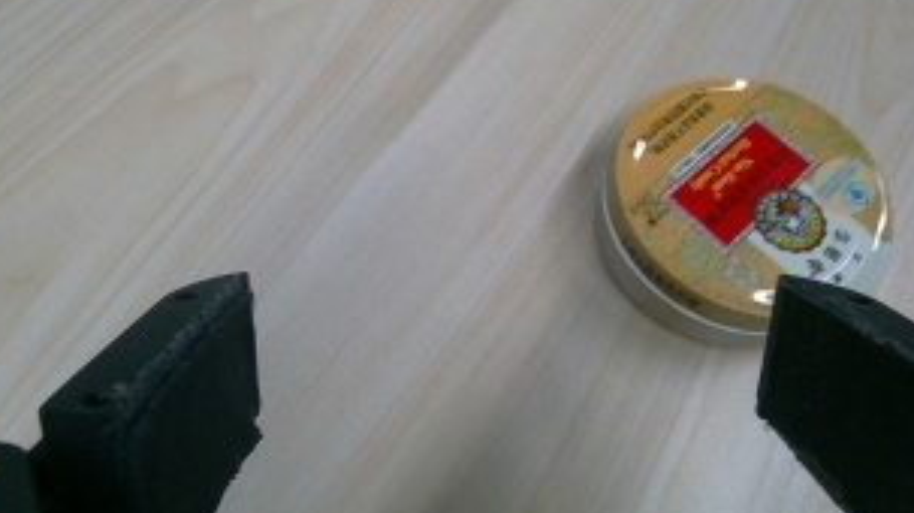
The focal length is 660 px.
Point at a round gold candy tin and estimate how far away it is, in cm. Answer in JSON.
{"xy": [743, 197], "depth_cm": 16.0}
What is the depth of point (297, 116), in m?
0.19
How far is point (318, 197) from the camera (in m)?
0.18
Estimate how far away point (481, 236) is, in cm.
17.8
